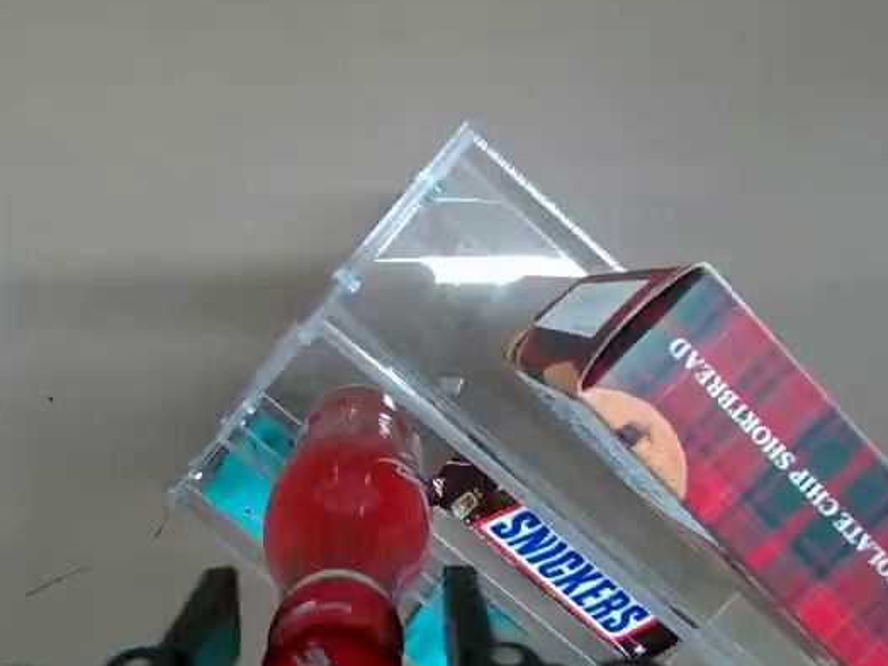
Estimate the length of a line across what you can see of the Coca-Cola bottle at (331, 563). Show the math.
Actual size ≈ 4.2 cm
Edge pixels: (266, 563), (423, 565)
Size in the image = √((423 - 266)² + (565 - 563)²) = 157 px
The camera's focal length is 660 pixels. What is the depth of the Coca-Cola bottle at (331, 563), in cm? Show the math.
Depth = focal length · actual size / size in the image = 660 · 4.2 / 157 = 17.7 cm
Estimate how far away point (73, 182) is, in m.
0.363
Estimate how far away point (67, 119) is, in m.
0.359
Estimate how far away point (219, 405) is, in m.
0.382
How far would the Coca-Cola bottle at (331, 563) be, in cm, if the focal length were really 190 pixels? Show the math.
Depth = focal length · actual size / size in the image = 190 · 4.2 / 157 = 5.1 cm
